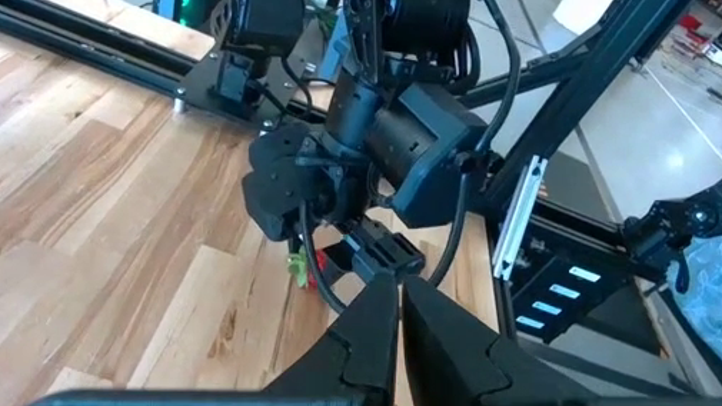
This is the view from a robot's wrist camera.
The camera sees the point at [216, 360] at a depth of 355 millimeters.
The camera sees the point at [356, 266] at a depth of 348 millimeters.
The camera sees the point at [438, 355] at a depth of 74 millimeters.
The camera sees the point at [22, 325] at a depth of 320 millimeters.
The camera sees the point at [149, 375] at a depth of 329 millimeters.
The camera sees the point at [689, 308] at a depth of 1969 millimeters.
